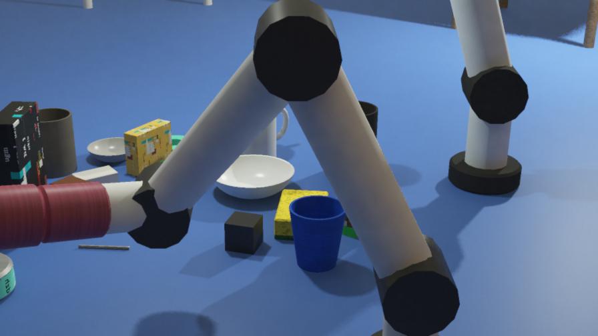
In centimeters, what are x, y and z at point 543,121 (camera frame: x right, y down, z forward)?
(48.0, -9.1, 158.1)

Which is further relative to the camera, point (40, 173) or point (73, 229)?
point (40, 173)

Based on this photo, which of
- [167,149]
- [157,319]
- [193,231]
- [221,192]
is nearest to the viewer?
[157,319]

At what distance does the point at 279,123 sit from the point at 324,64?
2.949ft

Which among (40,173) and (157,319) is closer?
(157,319)

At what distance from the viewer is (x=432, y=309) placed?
0.750 metres

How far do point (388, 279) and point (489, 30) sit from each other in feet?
1.835

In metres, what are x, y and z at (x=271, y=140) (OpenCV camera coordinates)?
(-0.047, -0.047, 1.358)

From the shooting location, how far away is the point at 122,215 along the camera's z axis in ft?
2.805

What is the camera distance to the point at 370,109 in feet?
4.284

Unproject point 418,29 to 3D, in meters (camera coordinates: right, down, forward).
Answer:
(0.345, -0.399, 2.322)

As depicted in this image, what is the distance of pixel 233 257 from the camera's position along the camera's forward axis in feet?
3.479

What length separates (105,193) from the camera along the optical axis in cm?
84.8

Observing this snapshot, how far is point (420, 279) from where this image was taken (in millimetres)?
738

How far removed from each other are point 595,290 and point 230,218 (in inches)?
18.59

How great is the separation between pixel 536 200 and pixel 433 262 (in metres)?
0.541

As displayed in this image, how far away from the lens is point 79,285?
991 millimetres

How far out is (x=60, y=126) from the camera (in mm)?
1272

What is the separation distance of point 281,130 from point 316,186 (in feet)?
0.591

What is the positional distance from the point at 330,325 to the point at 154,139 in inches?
20.87

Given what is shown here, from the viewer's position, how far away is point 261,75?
659 mm

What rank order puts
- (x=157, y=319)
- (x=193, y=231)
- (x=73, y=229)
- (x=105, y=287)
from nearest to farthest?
1. (x=73, y=229)
2. (x=157, y=319)
3. (x=105, y=287)
4. (x=193, y=231)

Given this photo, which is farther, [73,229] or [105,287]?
[105,287]
